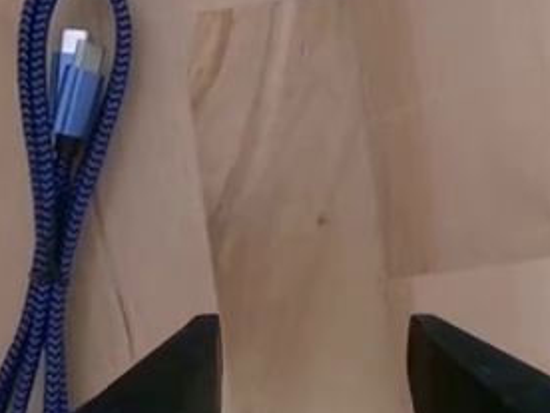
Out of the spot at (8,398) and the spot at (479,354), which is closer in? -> the spot at (479,354)
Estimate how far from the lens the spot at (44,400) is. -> 171 millimetres
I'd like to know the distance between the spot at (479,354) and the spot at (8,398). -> 135 millimetres
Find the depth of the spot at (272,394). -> 172 millimetres
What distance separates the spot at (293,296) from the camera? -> 173 millimetres
